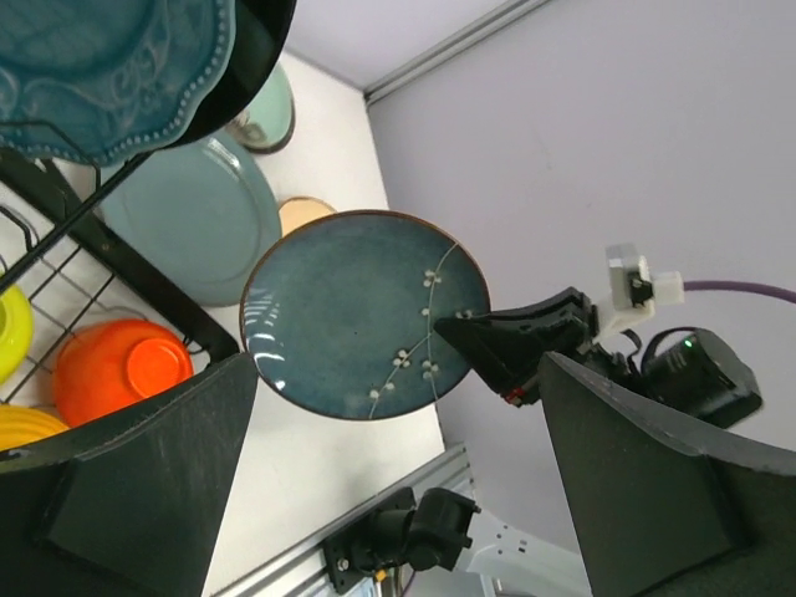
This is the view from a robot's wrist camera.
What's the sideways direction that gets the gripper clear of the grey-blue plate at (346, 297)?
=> right
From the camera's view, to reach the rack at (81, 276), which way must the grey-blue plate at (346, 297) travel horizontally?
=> left
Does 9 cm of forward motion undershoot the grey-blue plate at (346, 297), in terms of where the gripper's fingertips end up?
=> yep
